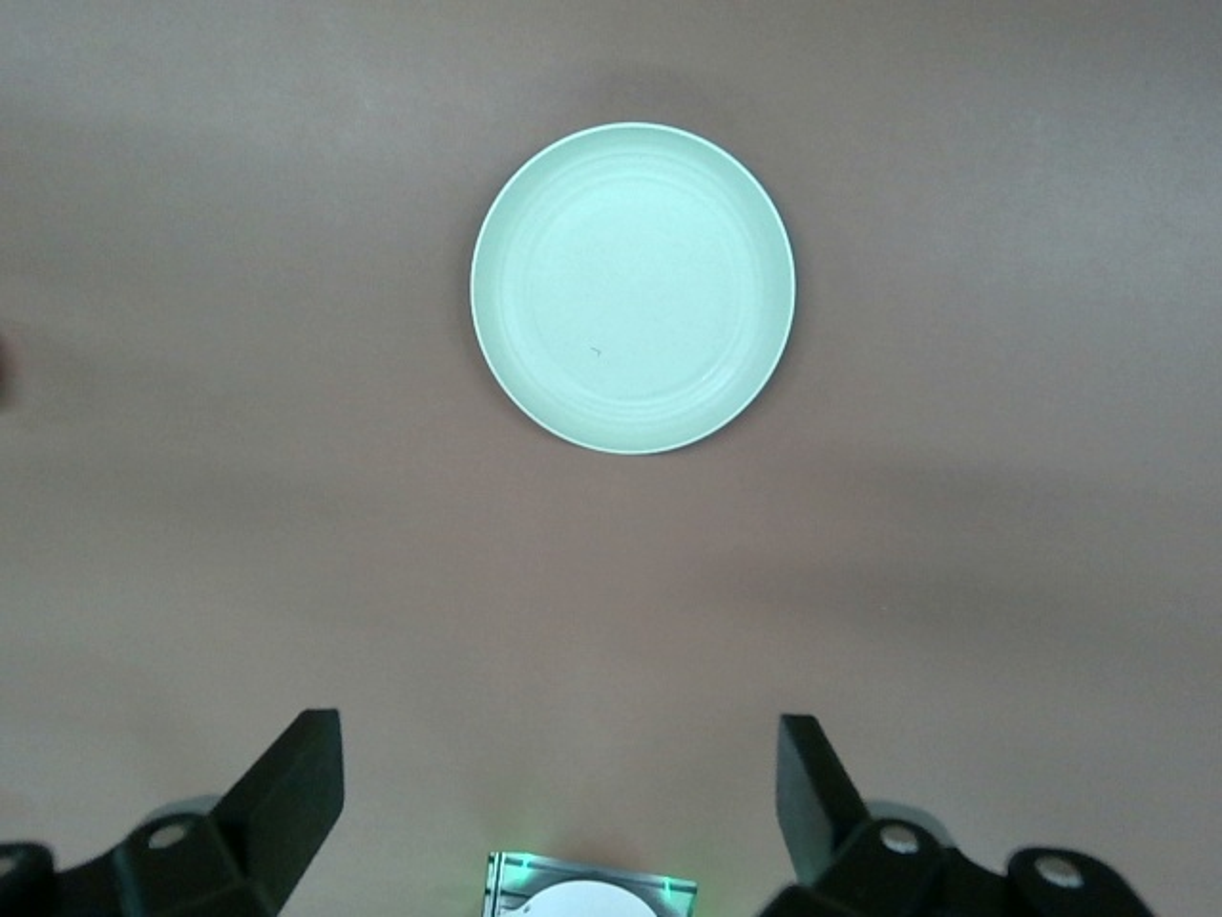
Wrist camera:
The true width of the green plate is 23.0 centimetres.
